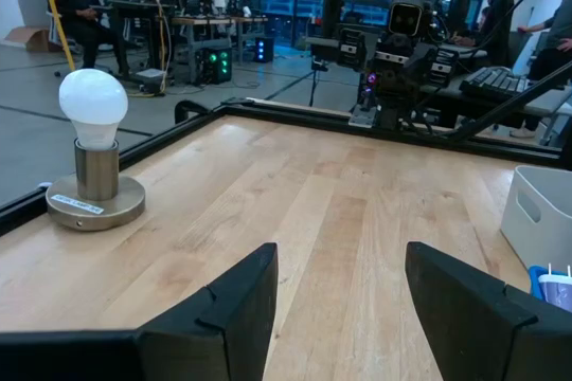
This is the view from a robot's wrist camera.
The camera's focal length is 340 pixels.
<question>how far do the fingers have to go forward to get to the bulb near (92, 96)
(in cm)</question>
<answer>23.6 cm in the pointing direction.</answer>
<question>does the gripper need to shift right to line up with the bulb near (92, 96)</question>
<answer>no</answer>
